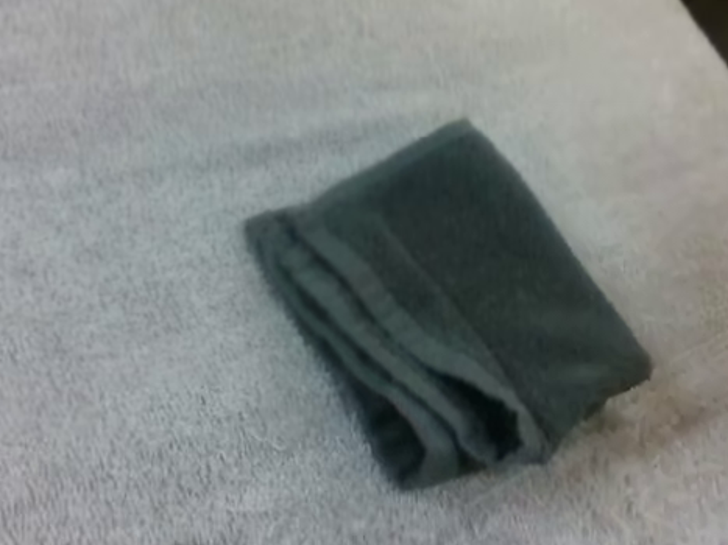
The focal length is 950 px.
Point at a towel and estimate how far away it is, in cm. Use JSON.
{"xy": [426, 271], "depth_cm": 41.5}
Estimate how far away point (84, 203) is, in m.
0.40
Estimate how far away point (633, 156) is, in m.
0.58
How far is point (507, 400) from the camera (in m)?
0.41
